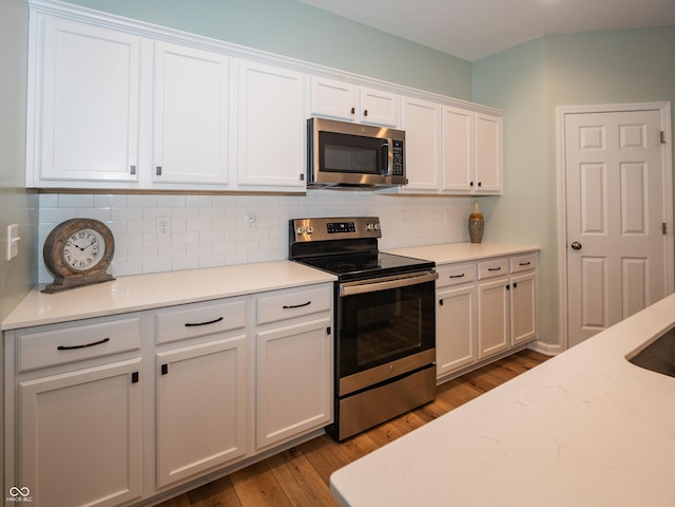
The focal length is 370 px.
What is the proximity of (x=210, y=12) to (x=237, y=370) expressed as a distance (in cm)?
211

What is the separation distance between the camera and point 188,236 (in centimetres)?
217

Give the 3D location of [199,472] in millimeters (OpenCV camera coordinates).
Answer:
(-617, 981, 1638)

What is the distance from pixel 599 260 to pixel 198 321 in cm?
323

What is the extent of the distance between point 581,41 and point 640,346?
10.3 feet

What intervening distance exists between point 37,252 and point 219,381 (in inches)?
42.5

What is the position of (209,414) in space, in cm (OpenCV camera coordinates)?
(-57, 72, 164)

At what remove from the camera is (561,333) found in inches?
127

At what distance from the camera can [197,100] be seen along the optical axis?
1.89 metres

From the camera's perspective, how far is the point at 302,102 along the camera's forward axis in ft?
7.31

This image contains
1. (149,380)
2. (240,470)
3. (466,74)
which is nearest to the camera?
(149,380)

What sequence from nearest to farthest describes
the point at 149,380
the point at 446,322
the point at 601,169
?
the point at 149,380, the point at 446,322, the point at 601,169

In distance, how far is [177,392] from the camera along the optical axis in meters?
1.56

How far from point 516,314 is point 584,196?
1.17 metres

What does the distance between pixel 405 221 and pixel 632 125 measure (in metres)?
1.98

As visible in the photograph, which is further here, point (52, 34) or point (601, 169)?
point (601, 169)

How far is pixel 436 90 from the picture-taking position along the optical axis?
340 centimetres

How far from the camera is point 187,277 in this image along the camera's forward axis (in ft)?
6.40

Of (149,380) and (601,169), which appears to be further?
(601,169)

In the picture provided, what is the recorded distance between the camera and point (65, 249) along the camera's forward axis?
165cm

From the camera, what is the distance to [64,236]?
164 centimetres

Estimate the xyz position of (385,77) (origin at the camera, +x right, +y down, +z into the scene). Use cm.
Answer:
(40, -146, 305)

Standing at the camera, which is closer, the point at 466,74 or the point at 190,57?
the point at 190,57
